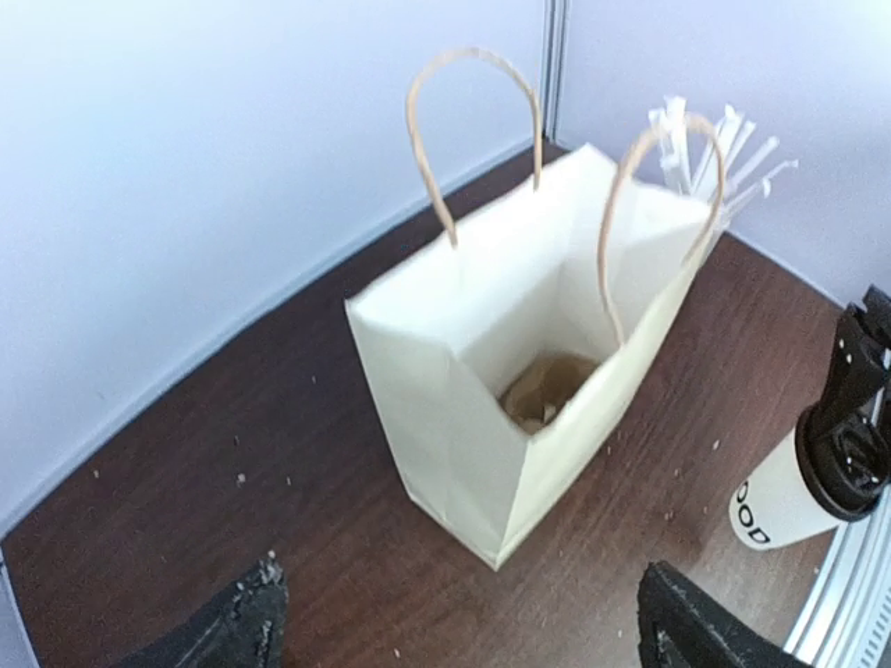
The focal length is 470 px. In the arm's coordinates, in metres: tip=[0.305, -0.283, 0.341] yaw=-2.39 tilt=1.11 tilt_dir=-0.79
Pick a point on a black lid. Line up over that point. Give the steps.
Black lid: pixel (845, 459)
Where the gripper would land: (478, 649)
Gap right in the picture ≈ 0.238 m
Gap up in the picture ≈ 0.068 m
Picture right, in the arm's axes = (cos(yaw), sin(yaw)) = (cos(-2.39), sin(-2.39)) = (-0.731, -0.683)
Picture up, in the arm's axes = (-sin(yaw), cos(yaw)) = (0.683, -0.731)
Move = gap right * picture right + gap up * picture up = 0.238 * (-0.731, -0.683) + 0.068 * (0.683, -0.731) = (-0.128, -0.212) m
Target = tip + move = (0.305, -0.283) + (-0.128, -0.212) = (0.177, -0.495) m
Length of the move = sqrt((-0.128)^2 + (-0.212)^2) = 0.248 m
Lined up already (within 0.02 m)? 0.248 >= 0.02, so no
